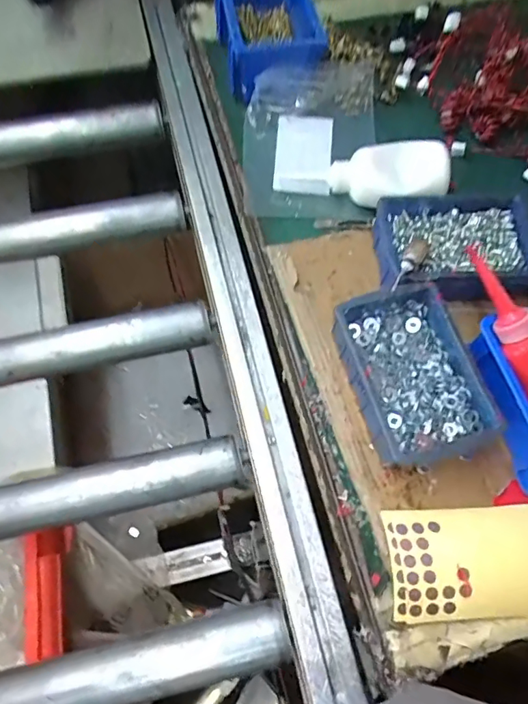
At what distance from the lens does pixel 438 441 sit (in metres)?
0.40

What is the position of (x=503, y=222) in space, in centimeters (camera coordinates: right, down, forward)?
(23.1, -12.5, 49.5)

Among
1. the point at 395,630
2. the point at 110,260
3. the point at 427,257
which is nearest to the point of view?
the point at 395,630

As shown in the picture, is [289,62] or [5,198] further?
[5,198]

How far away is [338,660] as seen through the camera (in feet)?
1.25

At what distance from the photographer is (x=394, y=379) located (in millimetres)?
431

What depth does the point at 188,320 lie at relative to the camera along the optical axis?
50.7cm

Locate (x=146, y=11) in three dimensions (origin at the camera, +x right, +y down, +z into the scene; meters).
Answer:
(-0.162, -0.467, 0.684)

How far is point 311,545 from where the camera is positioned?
1.350 ft

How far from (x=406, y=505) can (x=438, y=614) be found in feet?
0.27

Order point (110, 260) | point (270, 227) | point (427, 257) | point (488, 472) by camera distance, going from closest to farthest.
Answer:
point (488, 472) → point (427, 257) → point (270, 227) → point (110, 260)

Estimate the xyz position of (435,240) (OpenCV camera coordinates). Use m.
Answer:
(0.162, -0.106, 0.479)

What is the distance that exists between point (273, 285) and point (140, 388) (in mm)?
681

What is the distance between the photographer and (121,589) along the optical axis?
621 millimetres

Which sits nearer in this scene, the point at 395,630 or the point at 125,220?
the point at 395,630

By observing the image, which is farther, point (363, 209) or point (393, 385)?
point (363, 209)

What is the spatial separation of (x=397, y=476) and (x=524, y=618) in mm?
136

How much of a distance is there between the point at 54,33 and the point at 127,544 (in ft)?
2.24

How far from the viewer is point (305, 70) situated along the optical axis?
560 millimetres

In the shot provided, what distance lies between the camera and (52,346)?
478mm

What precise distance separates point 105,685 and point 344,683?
18.4 centimetres

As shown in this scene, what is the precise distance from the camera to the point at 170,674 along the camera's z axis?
383mm

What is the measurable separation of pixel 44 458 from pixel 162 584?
23.0cm
